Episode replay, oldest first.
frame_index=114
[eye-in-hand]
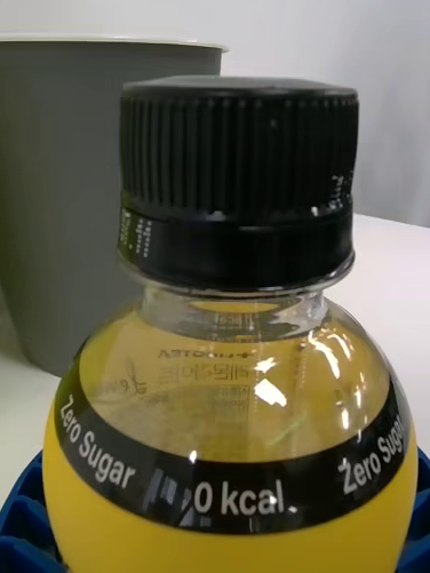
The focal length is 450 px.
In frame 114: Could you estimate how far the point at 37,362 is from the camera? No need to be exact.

35 centimetres

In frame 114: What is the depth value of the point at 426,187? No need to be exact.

125 centimetres

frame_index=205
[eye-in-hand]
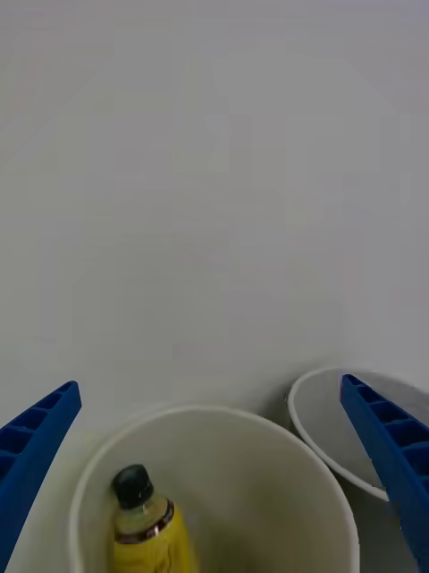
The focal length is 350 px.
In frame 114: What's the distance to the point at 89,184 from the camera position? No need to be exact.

27 centimetres

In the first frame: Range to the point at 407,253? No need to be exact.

60 centimetres

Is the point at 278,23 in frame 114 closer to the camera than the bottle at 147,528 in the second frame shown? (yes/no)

no

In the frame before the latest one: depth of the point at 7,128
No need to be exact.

25 centimetres

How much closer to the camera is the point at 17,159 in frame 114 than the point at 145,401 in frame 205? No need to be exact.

7 centimetres

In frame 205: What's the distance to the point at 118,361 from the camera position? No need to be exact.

30 centimetres

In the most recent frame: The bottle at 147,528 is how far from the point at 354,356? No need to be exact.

34 centimetres

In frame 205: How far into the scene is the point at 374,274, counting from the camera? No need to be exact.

46 centimetres

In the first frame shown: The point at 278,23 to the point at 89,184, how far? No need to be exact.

49 centimetres

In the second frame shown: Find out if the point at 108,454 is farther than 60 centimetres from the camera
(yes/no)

no

